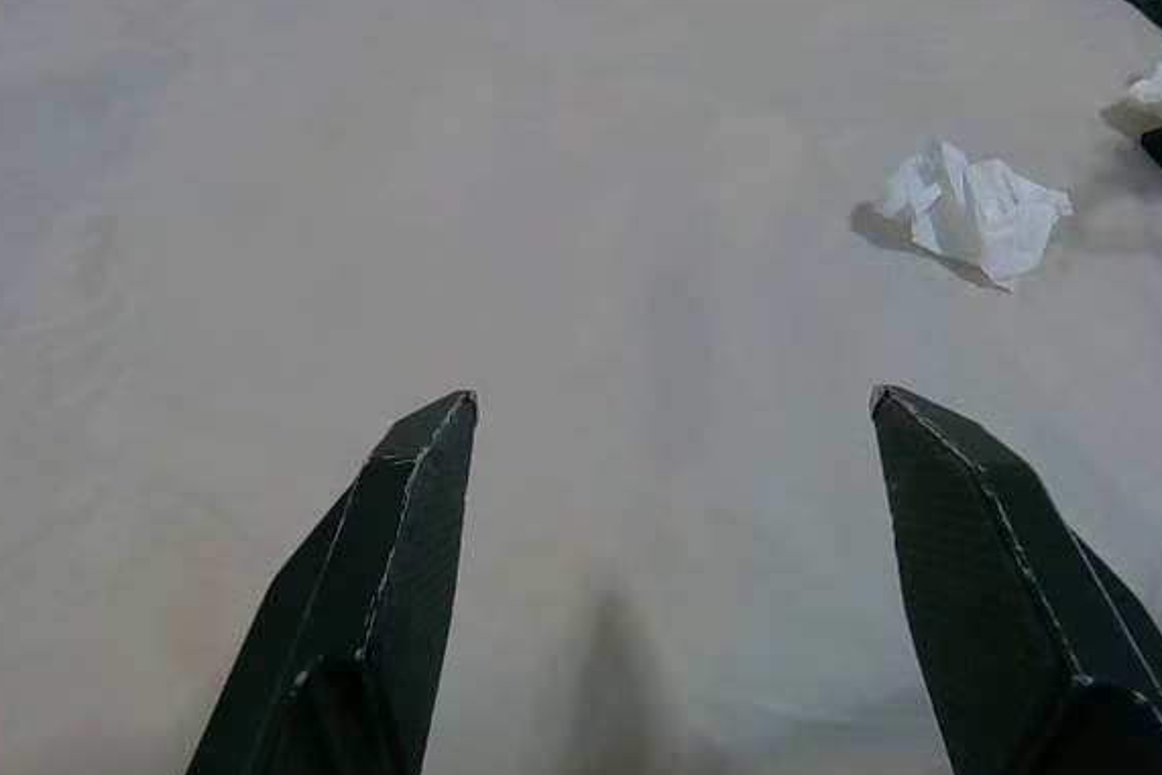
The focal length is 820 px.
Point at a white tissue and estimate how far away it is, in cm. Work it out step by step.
Pixel: (985, 216)
Endpoints: (897, 170), (1045, 247)
Size in the image = √((1045 - 897)² + (247 - 170)²) = 167 px
Real size ≈ 5.6 cm
Distance from the camera = focal length · real size / size in the image = 820 · 5.6 / 167 = 27.5 cm
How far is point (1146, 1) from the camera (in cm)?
48.1
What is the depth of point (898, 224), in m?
0.290
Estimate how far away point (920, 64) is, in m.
0.391
